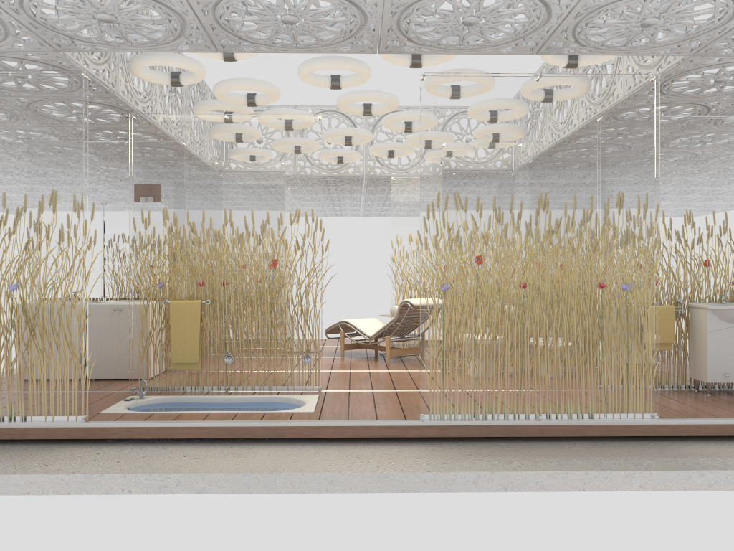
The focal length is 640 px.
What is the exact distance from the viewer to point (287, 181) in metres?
5.98

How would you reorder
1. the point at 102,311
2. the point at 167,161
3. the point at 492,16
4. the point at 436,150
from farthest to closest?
the point at 102,311, the point at 167,161, the point at 436,150, the point at 492,16

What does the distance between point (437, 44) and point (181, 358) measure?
11.6 feet

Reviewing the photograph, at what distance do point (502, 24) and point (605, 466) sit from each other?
3032 mm

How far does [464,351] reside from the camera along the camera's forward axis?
4.75m

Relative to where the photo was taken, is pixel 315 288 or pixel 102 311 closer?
pixel 315 288

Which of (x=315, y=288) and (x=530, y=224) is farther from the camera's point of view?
(x=315, y=288)

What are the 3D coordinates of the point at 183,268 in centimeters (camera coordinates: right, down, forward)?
(-172, -6, 596)

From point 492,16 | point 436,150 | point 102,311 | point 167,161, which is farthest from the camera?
point 102,311

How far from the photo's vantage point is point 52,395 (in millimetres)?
4695

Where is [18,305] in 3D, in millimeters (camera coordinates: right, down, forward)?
(-2573, 220, 4691)

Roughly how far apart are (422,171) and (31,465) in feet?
11.1

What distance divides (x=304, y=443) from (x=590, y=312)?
2.35m

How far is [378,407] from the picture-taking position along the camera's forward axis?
17.2 feet

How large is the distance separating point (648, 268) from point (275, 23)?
10.6 ft

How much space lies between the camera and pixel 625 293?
478cm

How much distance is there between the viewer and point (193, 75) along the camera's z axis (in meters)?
6.19

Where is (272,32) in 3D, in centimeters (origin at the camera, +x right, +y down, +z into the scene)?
(-66, -170, 445)

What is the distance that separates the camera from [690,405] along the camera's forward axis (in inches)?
210

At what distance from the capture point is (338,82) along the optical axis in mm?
6395

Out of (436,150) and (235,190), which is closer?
(436,150)

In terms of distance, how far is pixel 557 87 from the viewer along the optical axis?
188 inches

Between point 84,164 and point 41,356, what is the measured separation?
4.78ft
